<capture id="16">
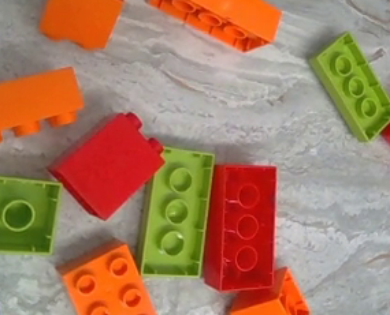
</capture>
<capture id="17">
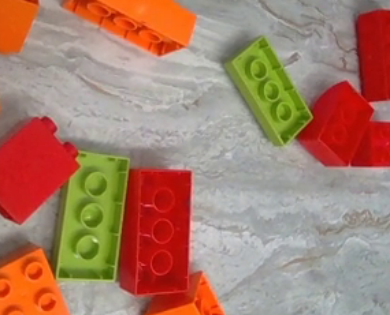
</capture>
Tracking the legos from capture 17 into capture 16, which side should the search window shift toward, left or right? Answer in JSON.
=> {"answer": "right"}
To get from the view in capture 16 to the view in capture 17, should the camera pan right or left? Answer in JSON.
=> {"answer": "right"}
